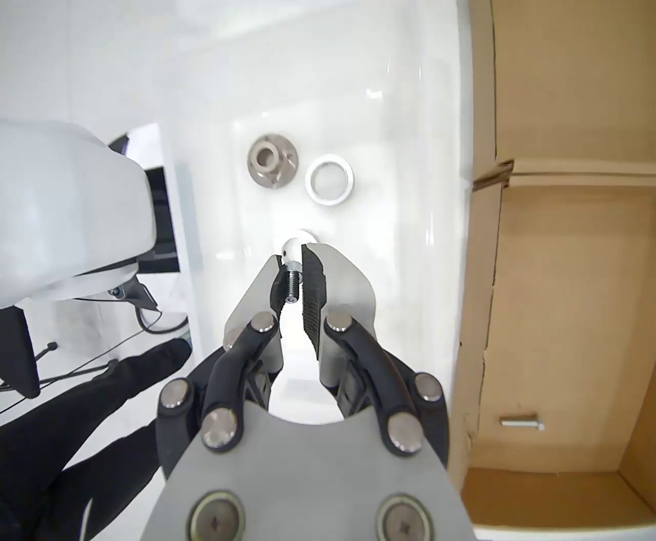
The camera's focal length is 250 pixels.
how much further back is pixel (69,78) compared to pixel (40,240)
(Unit: metres) Number only.
0.951

how much further back is pixel (104,490) compared to the metal flange seen at (273,164)
(Unit: metres) Number only.
0.308

Quick sanity check: pixel (363,147) more than 0.2 m out from the camera? Return a boolean.
True

What depth would a depth sensor at the camera report for pixel (303,111)? (Unit: metres) Number only.
0.250

What is the Euclidean distance between pixel (363,147) and the metal flange seen at (273,164)? (Unit: metres) Number only.
0.091

Quick one: depth of pixel (372,107)? (Unit: metres) Number only.
0.233

is pixel (451,184) closer than 0.1 m to the camera
Return a boolean.
False

